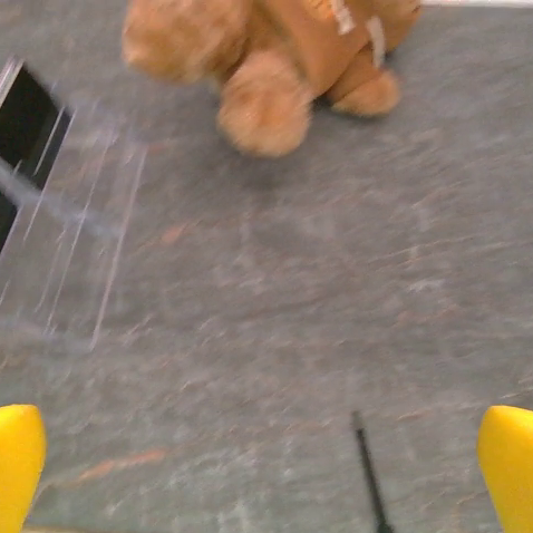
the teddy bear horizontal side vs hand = right
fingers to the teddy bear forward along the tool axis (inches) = 12.0
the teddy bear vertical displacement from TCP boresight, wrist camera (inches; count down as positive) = -2.8
